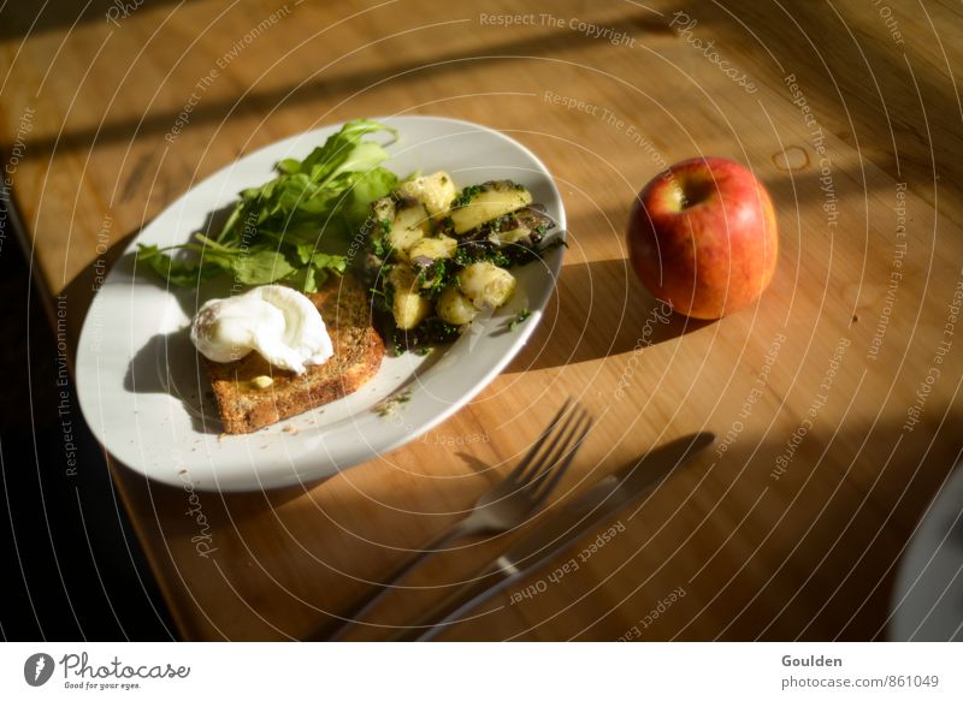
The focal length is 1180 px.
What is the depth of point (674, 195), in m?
0.574
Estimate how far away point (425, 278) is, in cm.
59.0
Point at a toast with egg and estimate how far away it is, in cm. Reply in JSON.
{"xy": [319, 384], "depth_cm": 58.5}
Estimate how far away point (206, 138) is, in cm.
73.4
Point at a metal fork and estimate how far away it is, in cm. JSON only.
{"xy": [494, 505], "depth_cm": 54.7}
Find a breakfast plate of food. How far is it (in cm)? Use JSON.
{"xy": [322, 301], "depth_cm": 62.0}
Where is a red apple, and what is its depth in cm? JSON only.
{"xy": [704, 237], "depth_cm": 55.8}
